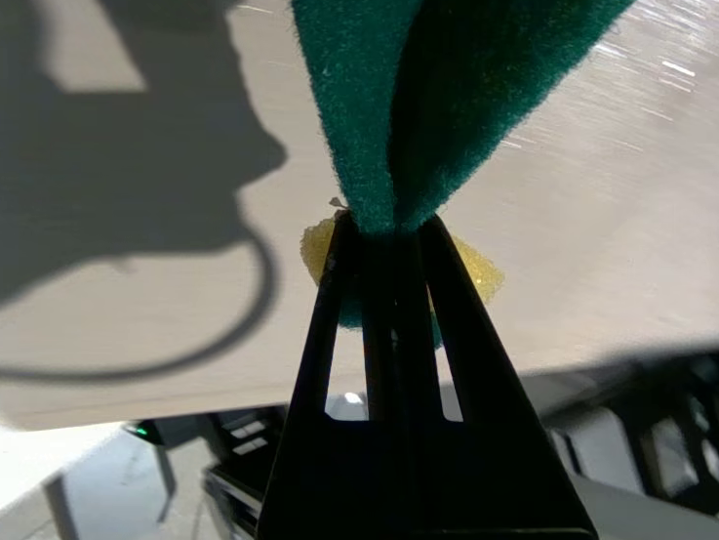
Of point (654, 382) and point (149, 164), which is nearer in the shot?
point (149, 164)

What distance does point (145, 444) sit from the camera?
97.4 cm

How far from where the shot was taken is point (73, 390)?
1.105 feet

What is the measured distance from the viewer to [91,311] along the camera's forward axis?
0.33m

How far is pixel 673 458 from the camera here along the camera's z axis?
0.60 m

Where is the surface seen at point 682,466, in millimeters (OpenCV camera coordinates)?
(299, 182, 605)

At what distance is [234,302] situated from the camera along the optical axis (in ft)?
1.22

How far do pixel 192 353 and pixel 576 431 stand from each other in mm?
330

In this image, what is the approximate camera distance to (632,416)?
0.57 meters

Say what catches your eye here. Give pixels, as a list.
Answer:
- sponge (448, 37)

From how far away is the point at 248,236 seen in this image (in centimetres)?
36.7

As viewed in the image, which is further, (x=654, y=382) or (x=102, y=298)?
(x=654, y=382)

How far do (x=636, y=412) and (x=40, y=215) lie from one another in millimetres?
502

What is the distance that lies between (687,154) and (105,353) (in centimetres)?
39.5

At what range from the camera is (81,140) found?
0.31 m

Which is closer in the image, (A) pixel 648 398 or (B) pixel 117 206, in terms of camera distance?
(B) pixel 117 206

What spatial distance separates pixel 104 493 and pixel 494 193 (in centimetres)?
83.3

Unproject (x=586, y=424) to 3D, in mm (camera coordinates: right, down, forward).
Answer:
(187, 127, 537)
